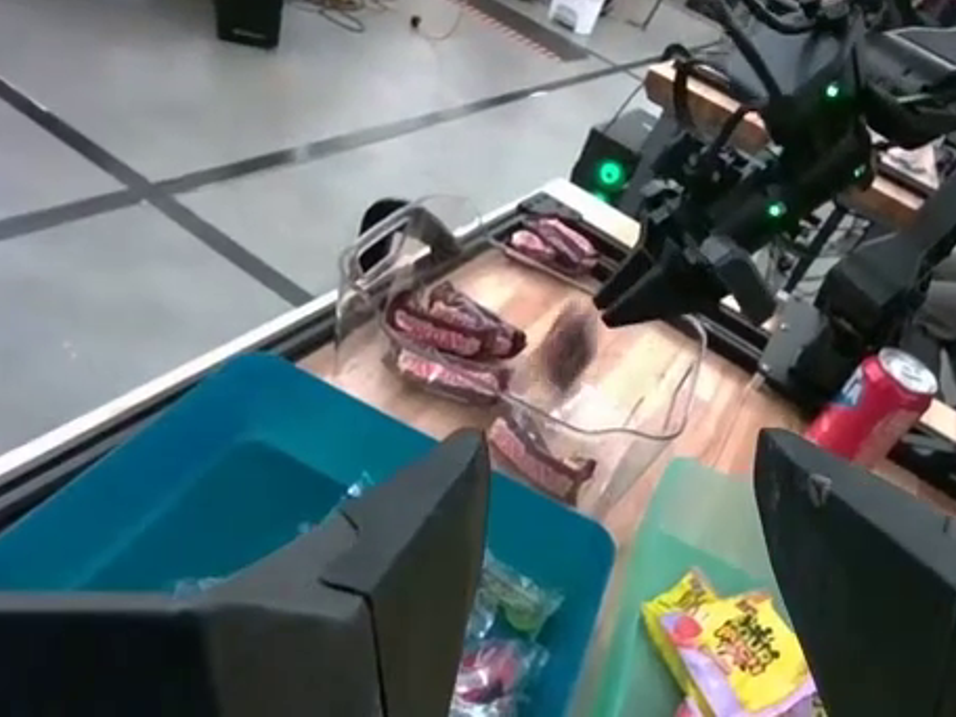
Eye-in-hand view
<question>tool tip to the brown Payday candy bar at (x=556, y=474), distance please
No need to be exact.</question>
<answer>0.40 meters</answer>
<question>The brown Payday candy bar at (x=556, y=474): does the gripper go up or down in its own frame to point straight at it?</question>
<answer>down</answer>
